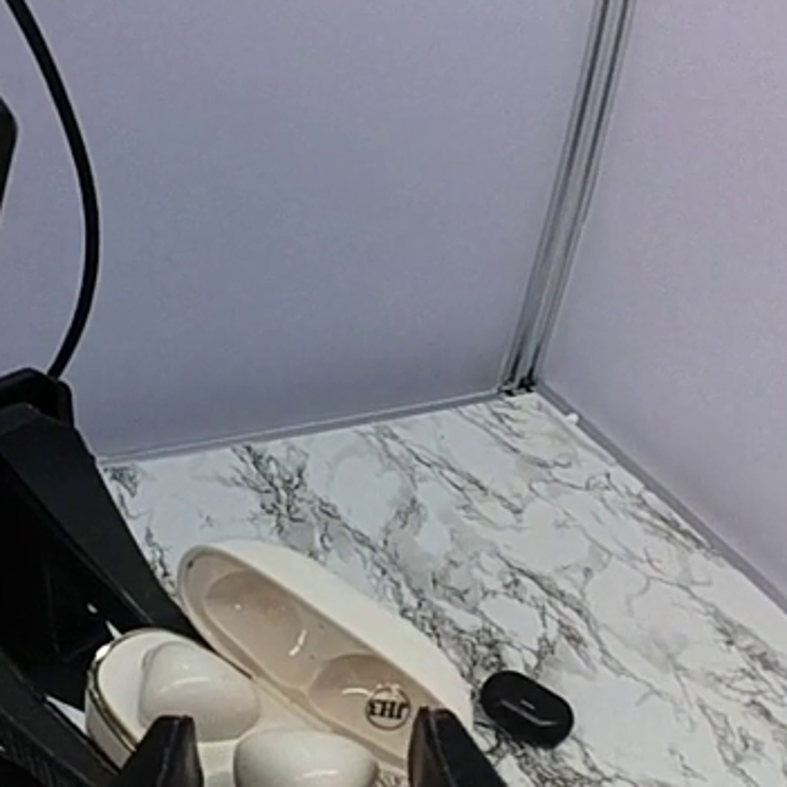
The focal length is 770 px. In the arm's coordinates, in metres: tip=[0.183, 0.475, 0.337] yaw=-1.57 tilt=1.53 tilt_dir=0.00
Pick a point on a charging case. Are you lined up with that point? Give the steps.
Charging case: at (335, 664)
Where the gripper would land if it went straight down: (307, 749)
Offset right in the picture ≈ 0.004 m
Offset up in the picture ≈ 0.015 m
Picture right, in the arm's axes = (cos(yaw), sin(yaw)) = (cos(-1.57), sin(-1.57)) = (0.001, -1.000)
Picture up, in the arm's axes = (-sin(yaw), cos(yaw)) = (1.000, 0.001)
Move = offset right * picture right + offset up * picture up = 0.004 * (0.001, -1.000) + 0.015 * (1.000, 0.001) = (0.015, -0.004) m
Goal = tip + move = (0.183, 0.475) + (0.015, -0.004) = (0.198, 0.471) m
Distance to move = sqrt(0.015^2 + (-0.004)^2) = 0.016 m
Lined up (within 0.02 m)? 0.016 < 0.02, so yes
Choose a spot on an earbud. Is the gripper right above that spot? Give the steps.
Earbud: at (306, 783)
Where the gripper would land if it went straight down: (307, 749)
Offset right in the picture ≈ -0.001 m
Offset up in the picture ≈ -0.007 m
Picture right, in the arm's axes = (cos(yaw), sin(yaw)) = (cos(-1.57), sin(-1.57)) = (0.001, -1.000)
Picture up, in the arm's axes = (-sin(yaw), cos(yaw)) = (1.000, 0.001)
Move = offset right * picture right + offset up * picture up = -0.001 * (0.001, -1.000) + (-0.007) * (1.000, 0.001) = (-0.007, 0.001) m
Goal = tip + move = (0.183, 0.475) + (-0.007, 0.001) = (0.176, 0.476) m
Distance to move = sqrt((-0.007)^2 + 0.001^2) = 0.007 m
Lined up (within 0.02 m)? 0.007 < 0.02, so yes
